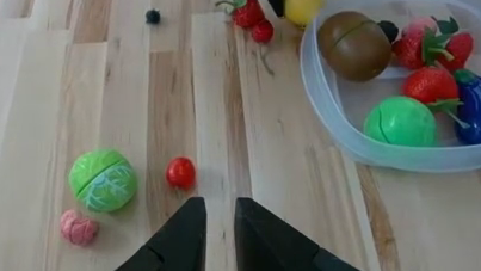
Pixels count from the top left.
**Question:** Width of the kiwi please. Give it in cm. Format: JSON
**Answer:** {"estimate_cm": 5.9}

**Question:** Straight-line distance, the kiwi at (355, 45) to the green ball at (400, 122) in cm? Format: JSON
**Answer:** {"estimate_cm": 7.6}

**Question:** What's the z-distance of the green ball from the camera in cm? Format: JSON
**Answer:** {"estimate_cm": 27.8}

